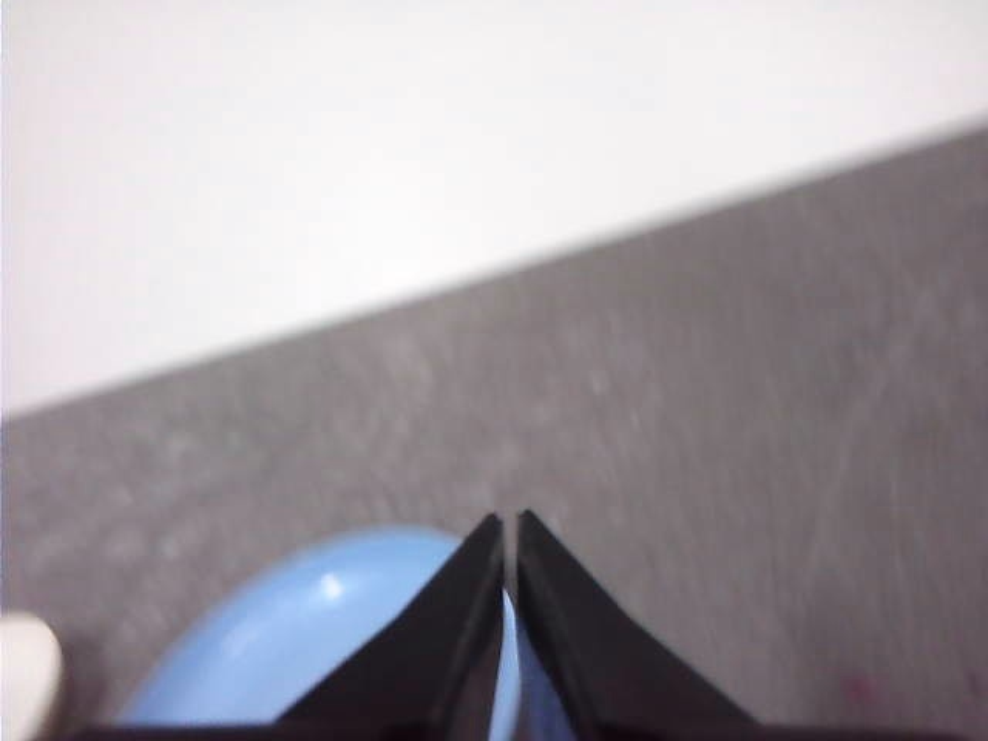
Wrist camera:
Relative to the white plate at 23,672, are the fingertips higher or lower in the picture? Higher.
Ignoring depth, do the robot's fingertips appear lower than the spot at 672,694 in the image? No.
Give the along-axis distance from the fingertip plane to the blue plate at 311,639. Roughly 18.1 cm.
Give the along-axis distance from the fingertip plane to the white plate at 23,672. Roughly 20.9 cm.
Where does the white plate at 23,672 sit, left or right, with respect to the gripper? Left.
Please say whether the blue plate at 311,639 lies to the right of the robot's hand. No.
